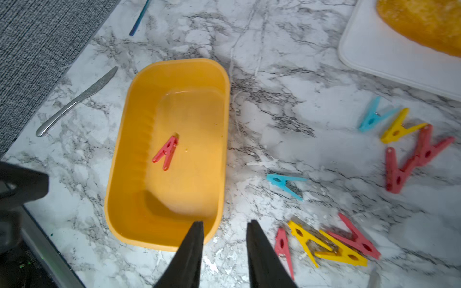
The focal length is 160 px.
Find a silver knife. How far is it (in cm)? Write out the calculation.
Pixel: (74, 102)
Endpoints: (36, 135), (117, 69)
Span in pixels = sqrt((117 - 36)^2 + (135 - 69)^2) = 104 px
Actual span: about 22.4 cm
Depth = focal length * actual span / span in pixels = 160 * 22.4 / 104 = 34.5 cm
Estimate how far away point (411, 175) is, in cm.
21.5
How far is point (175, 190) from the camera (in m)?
0.27
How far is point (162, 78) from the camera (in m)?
0.28
